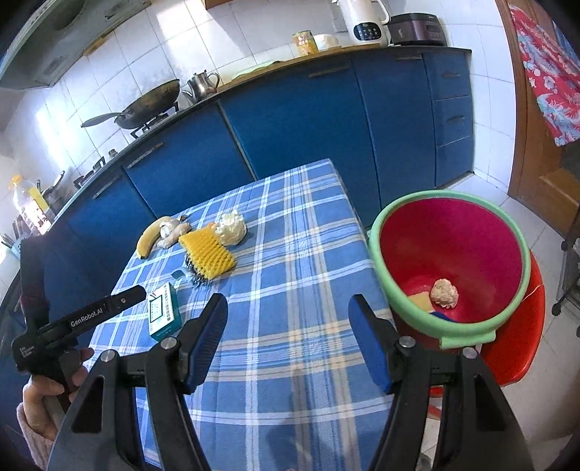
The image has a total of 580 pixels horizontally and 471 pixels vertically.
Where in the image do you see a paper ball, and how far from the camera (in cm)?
[444, 292], 38.6 cm

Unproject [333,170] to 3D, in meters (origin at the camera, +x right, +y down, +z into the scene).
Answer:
(0.090, -0.133, 0.449)

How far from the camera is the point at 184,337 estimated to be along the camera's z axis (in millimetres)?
78

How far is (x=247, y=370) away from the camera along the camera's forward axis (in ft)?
0.65

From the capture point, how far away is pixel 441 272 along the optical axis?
1.351 ft

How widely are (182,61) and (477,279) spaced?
138.9 cm

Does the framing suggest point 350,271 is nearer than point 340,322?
No

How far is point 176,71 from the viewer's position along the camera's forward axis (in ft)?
2.66

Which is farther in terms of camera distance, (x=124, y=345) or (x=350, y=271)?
(x=124, y=345)

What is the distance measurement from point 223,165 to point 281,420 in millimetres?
699

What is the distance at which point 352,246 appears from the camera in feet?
0.91

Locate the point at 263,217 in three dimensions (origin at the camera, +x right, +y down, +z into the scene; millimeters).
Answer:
(-46, -31, 395)

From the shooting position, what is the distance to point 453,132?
2.803 ft

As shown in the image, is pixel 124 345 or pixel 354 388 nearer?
pixel 354 388

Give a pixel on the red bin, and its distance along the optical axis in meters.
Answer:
(451, 238), 0.348 meters

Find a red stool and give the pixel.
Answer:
(521,327)

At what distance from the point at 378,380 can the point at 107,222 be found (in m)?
0.93

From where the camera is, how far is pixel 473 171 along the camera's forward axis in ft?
3.39

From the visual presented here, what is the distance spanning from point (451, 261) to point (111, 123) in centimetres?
151.0

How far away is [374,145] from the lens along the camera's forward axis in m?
0.80
